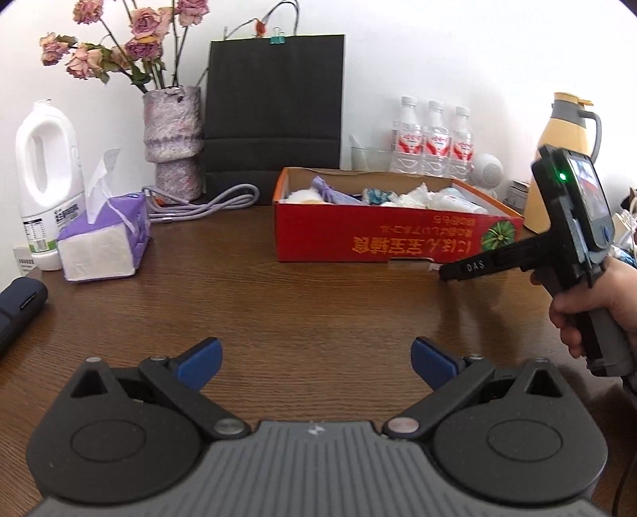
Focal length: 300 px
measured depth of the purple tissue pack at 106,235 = 0.264 m
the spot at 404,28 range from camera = 0.466 m
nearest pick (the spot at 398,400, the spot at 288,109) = The spot at 398,400
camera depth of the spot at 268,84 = 0.449 m
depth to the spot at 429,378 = 0.113 m
